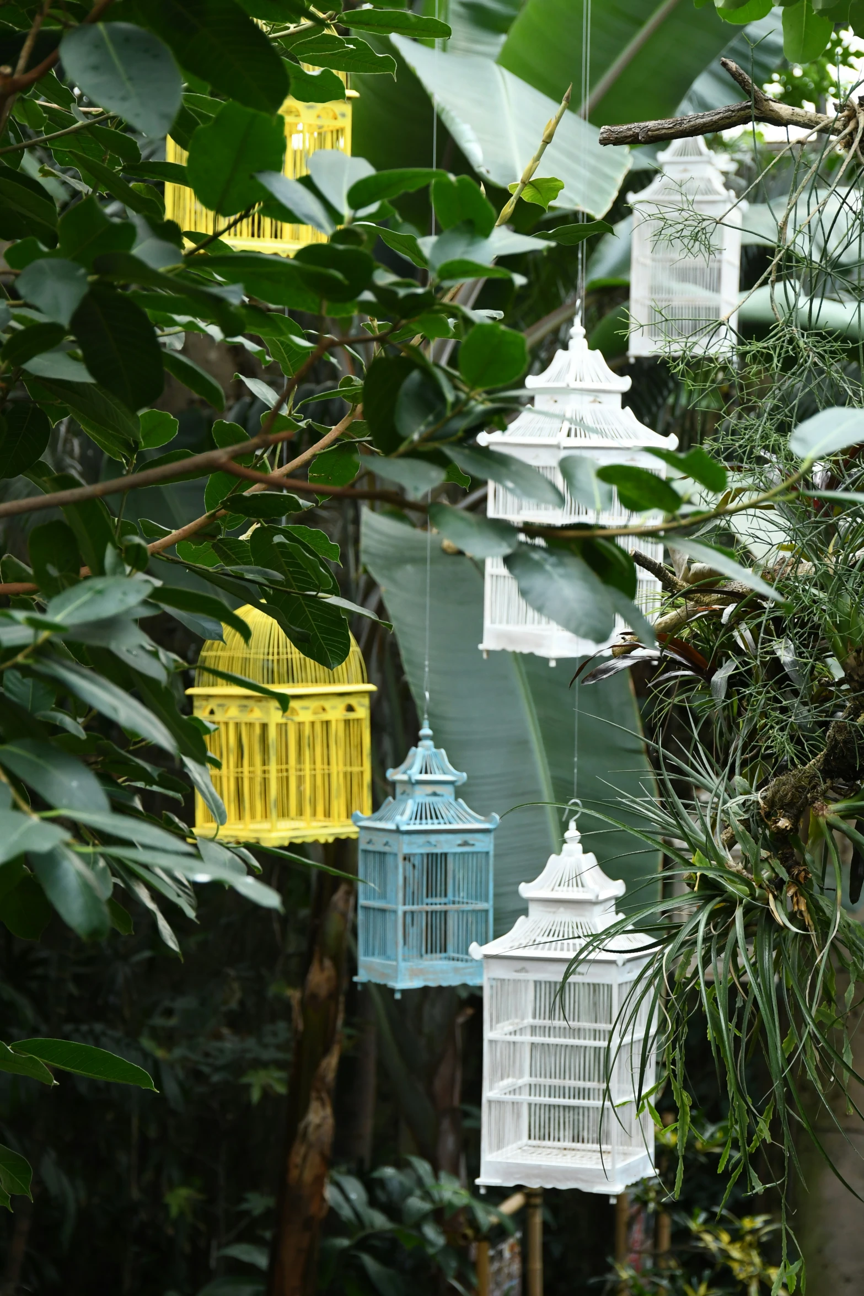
Q1. Camera-to-light blue birdcage located at [423, 876] range? Use a full sentence.
A1. In camera coordinates, the light blue birdcage located at [423, 876] has a depth of 11.5 feet.

Q2. I'm curious how long the yellow birdcage located at [289, 744] is. Use a full sentence.
A2. The true length of the yellow birdcage located at [289, 744], not its pixel size, is 1.4 feet.

Q3. is the light blue birdcage located at [423, 876] thinner than 1 foot across
Reply YES or NO.
A3. YES

Q4. Planning a pinch grasp on the yellow birdcage located at [289, 744]: how wide is it? Use a full sentence.
A4. The span of the yellow birdcage located at [289, 744] from edge to edge is 0.9 feet.

Q5. Need to know how long the pagoda-shaped birdcage roof located at [578, 406] is before moving on. Use a full sentence.
A5. At its longest, the pagoda-shaped birdcage roof located at [578, 406] measures roughly 1.0 feet.

